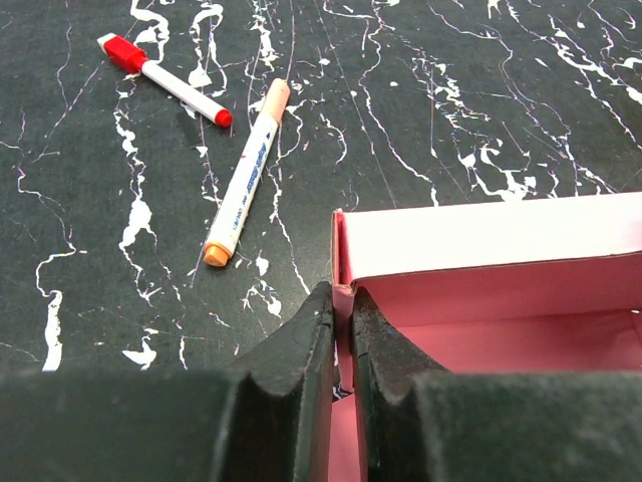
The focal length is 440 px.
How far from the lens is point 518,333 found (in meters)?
0.172

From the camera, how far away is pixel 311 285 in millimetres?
195

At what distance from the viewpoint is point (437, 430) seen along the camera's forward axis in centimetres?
3.0

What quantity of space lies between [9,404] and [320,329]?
7.5cm

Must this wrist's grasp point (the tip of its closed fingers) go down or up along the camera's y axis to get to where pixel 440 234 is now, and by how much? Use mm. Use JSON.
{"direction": "up", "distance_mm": 21}

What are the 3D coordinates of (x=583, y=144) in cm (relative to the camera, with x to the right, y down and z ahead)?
(14.9, -5.5, 23.6)

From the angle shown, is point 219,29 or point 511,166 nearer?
point 511,166

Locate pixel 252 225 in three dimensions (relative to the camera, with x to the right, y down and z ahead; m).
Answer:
(-0.033, -0.008, 0.214)

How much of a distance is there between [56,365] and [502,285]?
17.4cm

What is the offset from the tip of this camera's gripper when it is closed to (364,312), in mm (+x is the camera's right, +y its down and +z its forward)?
(4, 0, -32)

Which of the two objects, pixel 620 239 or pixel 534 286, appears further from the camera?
pixel 534 286

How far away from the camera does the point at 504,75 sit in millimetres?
270

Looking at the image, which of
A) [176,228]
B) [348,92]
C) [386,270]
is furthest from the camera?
[348,92]

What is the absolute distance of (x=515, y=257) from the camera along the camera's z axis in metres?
0.108

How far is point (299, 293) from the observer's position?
193 mm

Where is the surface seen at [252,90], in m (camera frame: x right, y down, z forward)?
(-0.041, -0.091, 0.268)

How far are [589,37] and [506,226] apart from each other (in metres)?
0.264

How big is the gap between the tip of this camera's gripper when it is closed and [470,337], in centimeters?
6.2

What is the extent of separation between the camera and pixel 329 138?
24.5 cm

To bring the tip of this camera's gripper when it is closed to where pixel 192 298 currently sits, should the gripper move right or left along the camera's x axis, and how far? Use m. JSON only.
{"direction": "left", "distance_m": 0.064}

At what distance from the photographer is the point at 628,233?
4.31 inches

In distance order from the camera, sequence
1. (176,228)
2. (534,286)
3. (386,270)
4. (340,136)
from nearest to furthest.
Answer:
(386,270), (534,286), (176,228), (340,136)

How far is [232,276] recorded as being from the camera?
0.199m

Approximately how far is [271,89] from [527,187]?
0.152m

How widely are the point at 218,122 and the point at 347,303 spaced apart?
170mm

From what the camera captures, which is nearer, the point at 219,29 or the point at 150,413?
the point at 150,413

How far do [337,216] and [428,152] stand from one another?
0.137 m
